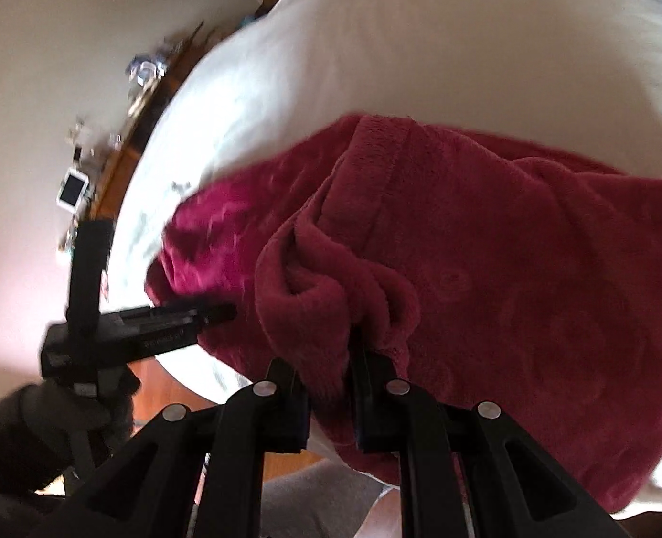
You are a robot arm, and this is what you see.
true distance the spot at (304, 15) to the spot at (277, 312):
55 centimeters
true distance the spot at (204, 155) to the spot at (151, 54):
240 centimeters
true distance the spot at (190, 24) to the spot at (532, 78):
314 centimeters
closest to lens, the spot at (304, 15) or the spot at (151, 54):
The spot at (304, 15)
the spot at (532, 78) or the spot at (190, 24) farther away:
The spot at (190, 24)
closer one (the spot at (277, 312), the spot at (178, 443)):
The spot at (178, 443)
